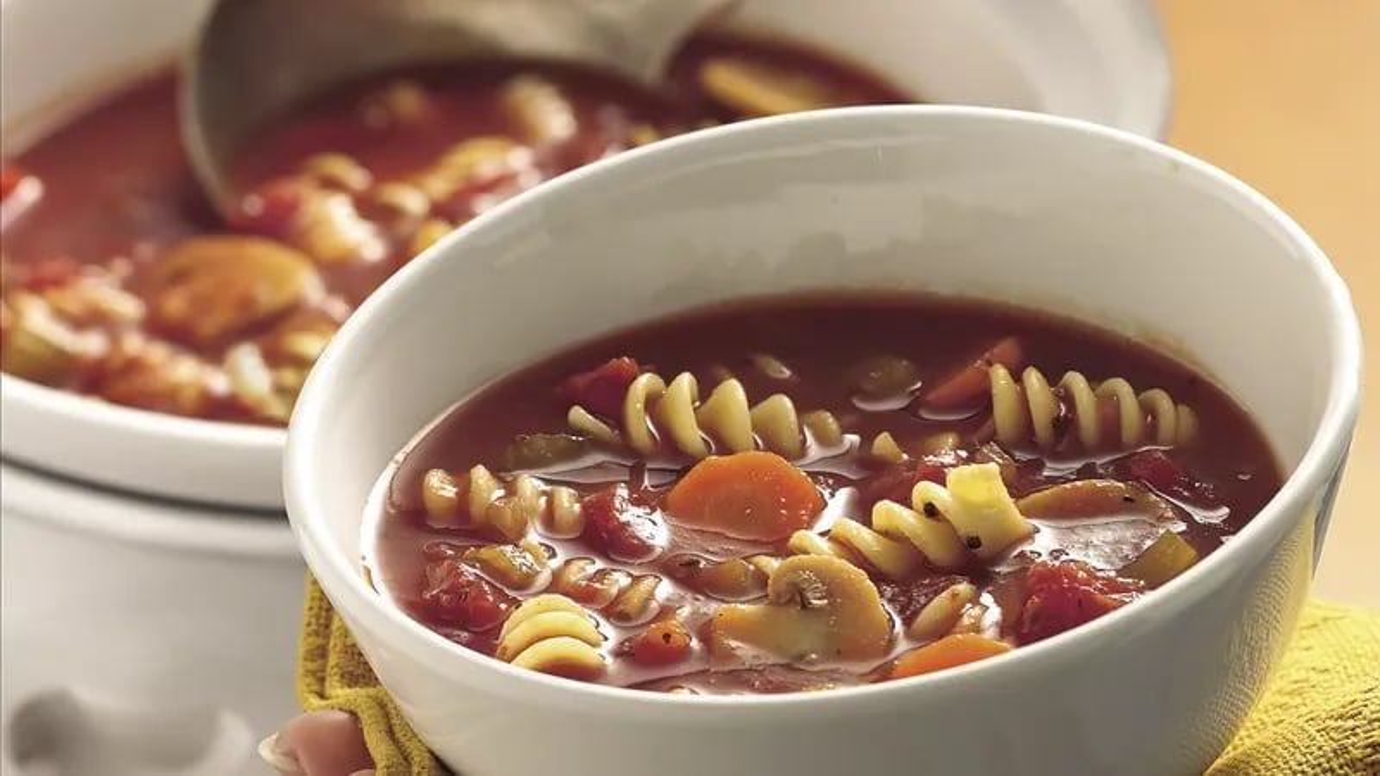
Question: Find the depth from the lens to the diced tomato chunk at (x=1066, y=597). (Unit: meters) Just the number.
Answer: 0.444

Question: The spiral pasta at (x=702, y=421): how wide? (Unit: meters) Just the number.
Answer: 0.012

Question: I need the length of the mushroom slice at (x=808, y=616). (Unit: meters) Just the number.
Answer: 0.024

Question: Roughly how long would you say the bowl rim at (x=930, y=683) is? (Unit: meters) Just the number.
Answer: 0.143

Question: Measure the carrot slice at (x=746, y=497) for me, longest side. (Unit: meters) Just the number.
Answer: 0.023

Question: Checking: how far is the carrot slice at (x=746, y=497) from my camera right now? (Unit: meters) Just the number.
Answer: 0.473

